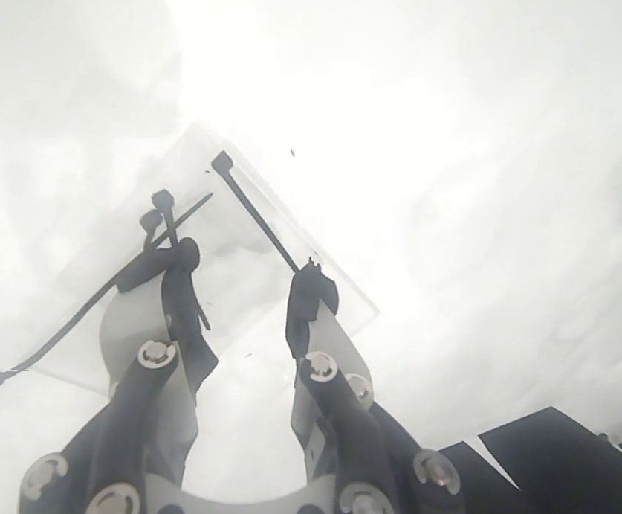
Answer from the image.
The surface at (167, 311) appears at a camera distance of 96 millimetres.
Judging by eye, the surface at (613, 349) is 374 millimetres from the camera.
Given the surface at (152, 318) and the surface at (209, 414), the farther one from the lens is the surface at (209, 414).
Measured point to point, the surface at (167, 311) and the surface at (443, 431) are 325 millimetres apart.
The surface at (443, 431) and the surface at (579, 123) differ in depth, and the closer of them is the surface at (579, 123).
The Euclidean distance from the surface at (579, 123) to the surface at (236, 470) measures 293 millimetres.
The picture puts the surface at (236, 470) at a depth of 233 millimetres.
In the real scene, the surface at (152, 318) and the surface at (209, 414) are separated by 128 millimetres, point to point.
